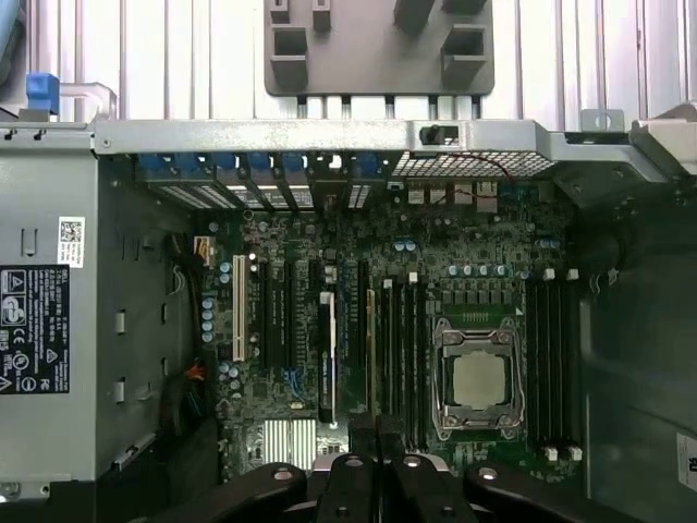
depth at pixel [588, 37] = 39.9 centimeters
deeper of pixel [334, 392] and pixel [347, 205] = Pixel [347, 205]
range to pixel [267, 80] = 38.3 centimeters
